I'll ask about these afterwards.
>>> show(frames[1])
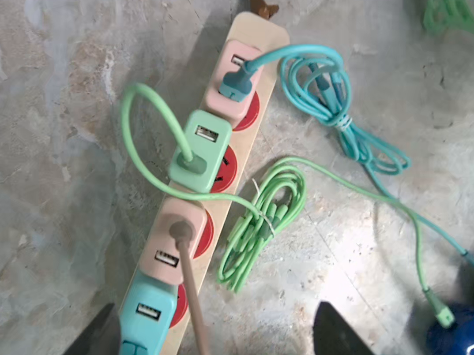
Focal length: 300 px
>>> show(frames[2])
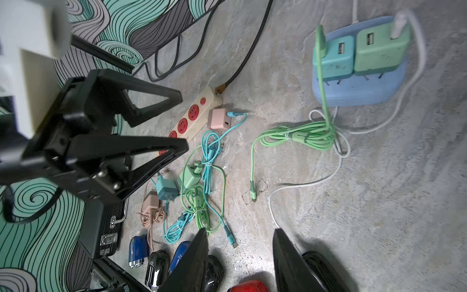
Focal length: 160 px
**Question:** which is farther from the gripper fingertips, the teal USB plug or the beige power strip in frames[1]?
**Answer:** The beige power strip

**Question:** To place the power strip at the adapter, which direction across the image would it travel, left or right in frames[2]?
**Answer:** Right

